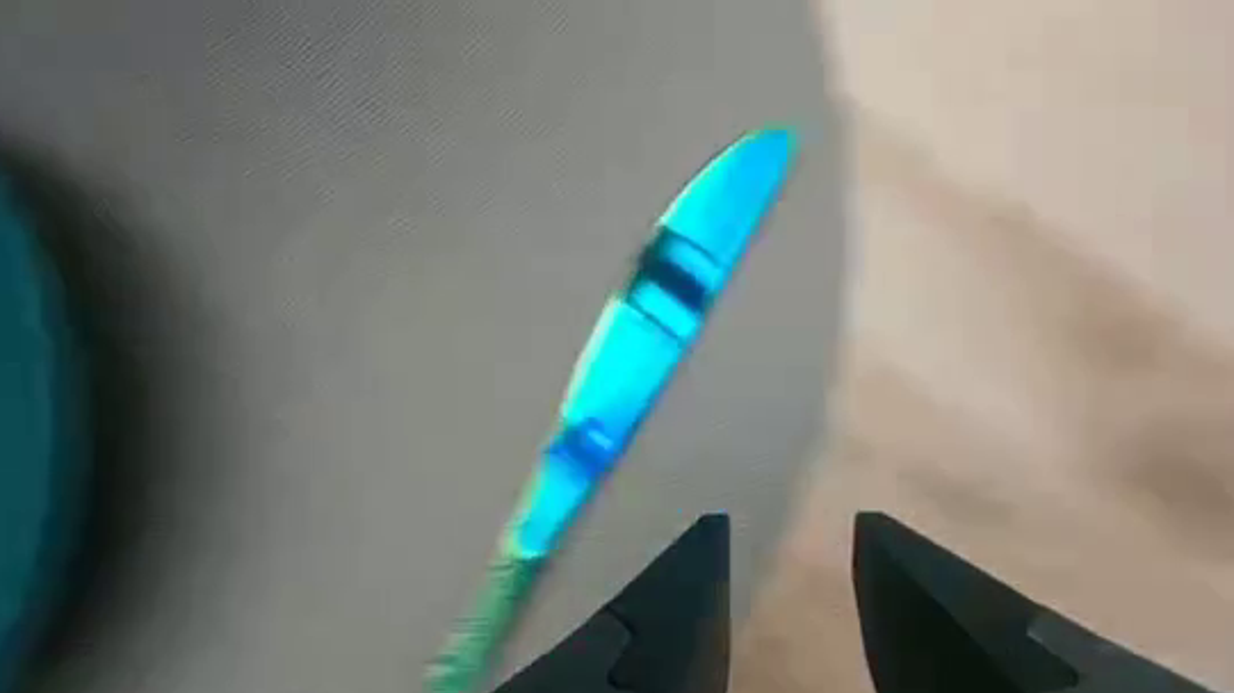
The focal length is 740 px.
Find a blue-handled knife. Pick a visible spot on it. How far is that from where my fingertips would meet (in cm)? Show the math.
Where the fingertips would meet: at (788, 538), depth ≈ 10.9 cm
Blue-handled knife: at (646, 340), depth ≈ 17.9 cm
Ahead = object depth − fingertip depth = 17.9 − 10.9 = 7.0 cm
Right of the fingertips ≈ -2.7 cm
Down from the fingertips ≈ -3.6 cm
Straight-line distance = √(ahead² + right² + down²) = √(7.0² + (-2.7)² + (-3.6)²) = 8.3 cm
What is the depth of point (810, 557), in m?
0.17
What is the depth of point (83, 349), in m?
0.19
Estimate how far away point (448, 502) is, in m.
0.18
